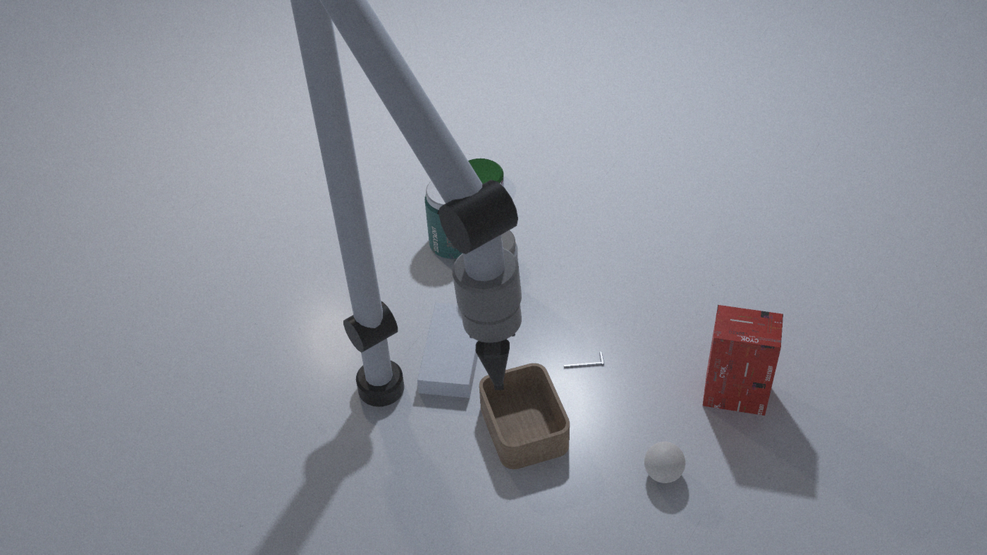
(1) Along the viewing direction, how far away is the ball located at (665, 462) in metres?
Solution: ~1.57 m
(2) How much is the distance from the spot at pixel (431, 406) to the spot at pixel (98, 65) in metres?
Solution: ~1.11 m
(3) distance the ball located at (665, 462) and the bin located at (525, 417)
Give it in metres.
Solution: ~0.23 m
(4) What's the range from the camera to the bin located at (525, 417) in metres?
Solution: ~1.68 m
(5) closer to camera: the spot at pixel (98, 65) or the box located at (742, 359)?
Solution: the box located at (742, 359)
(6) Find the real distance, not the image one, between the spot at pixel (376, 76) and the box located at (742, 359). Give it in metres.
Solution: ~0.72 m
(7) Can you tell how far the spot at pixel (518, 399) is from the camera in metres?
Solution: ~1.71 m
